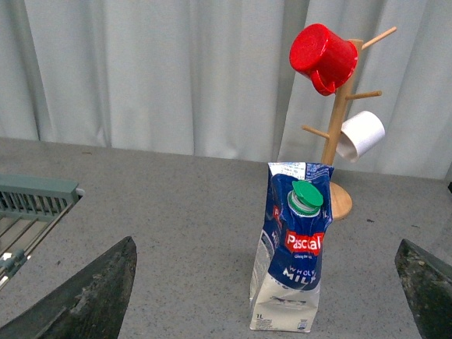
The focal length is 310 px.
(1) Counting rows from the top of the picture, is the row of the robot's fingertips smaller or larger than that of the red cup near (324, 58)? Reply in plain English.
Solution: The row number is larger for the robot's fingertips.
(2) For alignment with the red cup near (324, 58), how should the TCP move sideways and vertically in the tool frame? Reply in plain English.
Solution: Shift 4.2 inches right and 0.6 inches up.
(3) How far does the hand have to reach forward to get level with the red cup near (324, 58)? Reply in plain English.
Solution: 14.2 inches more.
